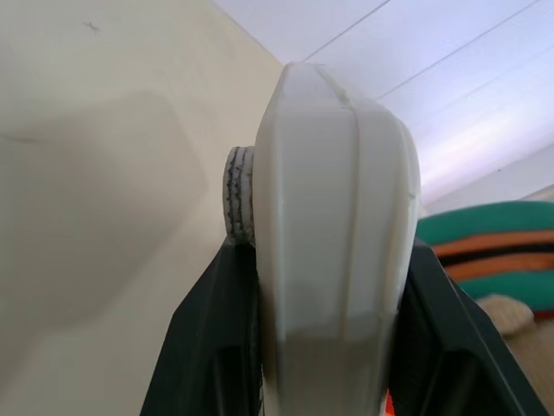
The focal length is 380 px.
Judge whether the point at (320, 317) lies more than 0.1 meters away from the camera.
No
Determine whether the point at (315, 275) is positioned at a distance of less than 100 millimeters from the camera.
Yes
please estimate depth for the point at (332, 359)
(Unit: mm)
66 millimeters
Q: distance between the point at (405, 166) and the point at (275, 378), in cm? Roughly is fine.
5 centimeters
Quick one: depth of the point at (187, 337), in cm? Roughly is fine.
6 centimeters
